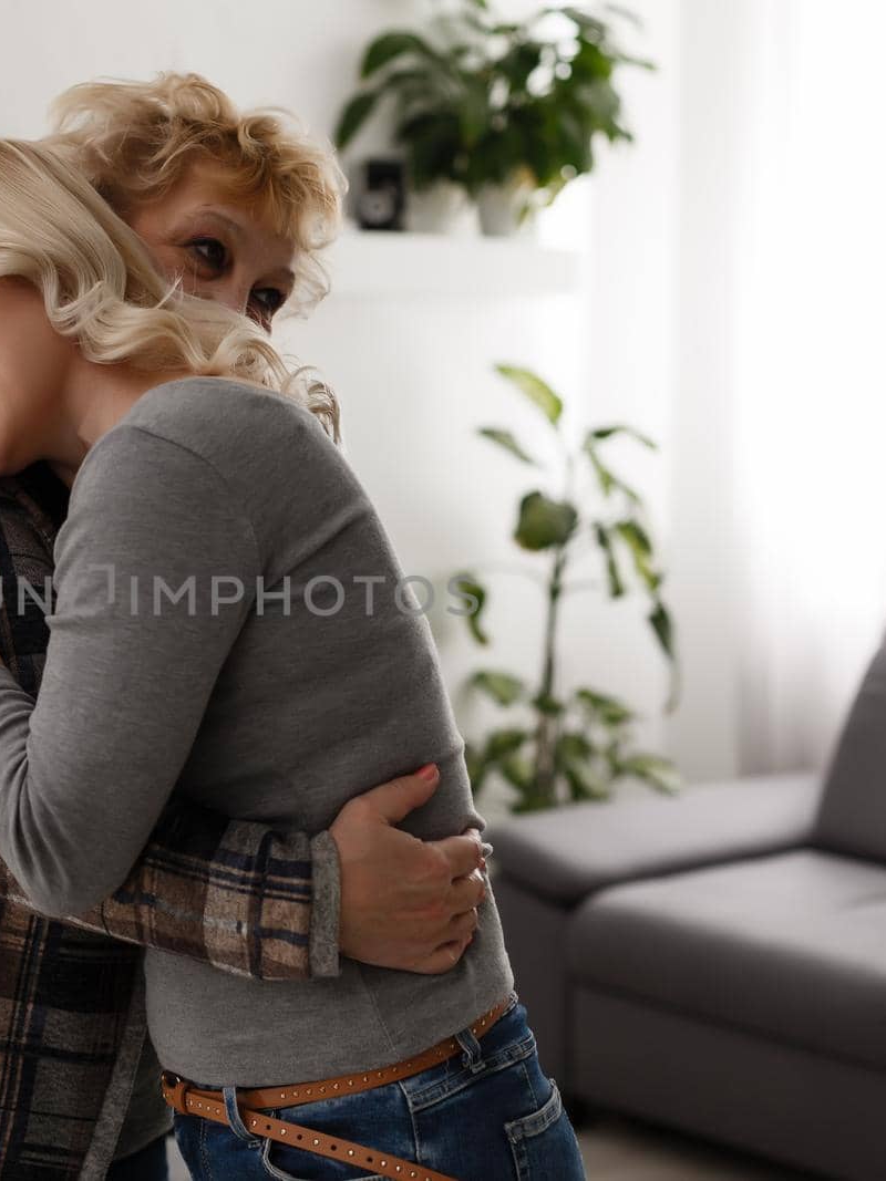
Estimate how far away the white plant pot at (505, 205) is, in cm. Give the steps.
Edges: (475, 205), (536, 205)
Actual size ≈ 14.5 cm
Size in the image = 536 - 475 = 61 px
Focal length ≈ 1740 px
Depth = focal length * actual size / size in the image = 1740 * 14.5 / 61 = 413.6 cm
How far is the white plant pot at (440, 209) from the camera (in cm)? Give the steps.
Edges: (406, 210), (474, 210)
Actual size ≈ 16.4 cm
Size in the image = 474 - 406 = 68 px
Depth = focal length * actual size / size in the image = 1740 * 16.4 / 68 = 419.6 cm
